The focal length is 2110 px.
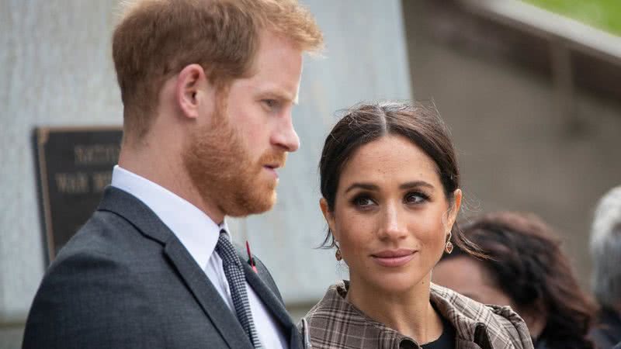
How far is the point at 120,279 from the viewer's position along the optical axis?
472 centimetres

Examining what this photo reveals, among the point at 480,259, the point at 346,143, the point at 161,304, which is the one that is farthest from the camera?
the point at 480,259

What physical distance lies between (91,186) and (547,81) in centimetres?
726

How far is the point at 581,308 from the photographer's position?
8.70 metres

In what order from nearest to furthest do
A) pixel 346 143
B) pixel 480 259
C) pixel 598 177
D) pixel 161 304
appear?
1. pixel 161 304
2. pixel 346 143
3. pixel 480 259
4. pixel 598 177

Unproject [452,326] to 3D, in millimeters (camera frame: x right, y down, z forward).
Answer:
(443, 472, 6559)

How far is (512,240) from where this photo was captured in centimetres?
883

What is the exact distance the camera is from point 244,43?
17.1 feet

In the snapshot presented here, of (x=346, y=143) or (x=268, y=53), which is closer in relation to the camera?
(x=268, y=53)

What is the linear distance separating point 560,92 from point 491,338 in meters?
8.97

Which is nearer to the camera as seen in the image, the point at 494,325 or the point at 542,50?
the point at 494,325

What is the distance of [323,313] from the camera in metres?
6.41

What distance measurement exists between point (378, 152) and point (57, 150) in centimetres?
265

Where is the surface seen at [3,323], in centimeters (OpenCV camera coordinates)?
(-122, 60, 841)

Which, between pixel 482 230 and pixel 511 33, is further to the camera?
pixel 511 33

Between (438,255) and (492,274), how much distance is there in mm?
2409

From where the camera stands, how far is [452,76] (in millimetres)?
15117

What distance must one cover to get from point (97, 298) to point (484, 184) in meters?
10.5

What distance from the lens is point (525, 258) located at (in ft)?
28.6

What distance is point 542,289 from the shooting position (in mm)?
8672

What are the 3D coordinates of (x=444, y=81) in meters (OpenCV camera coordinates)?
(0.96, -0.67, 15.09)

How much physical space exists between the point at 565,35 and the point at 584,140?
811 millimetres

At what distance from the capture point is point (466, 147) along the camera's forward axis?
49.5ft
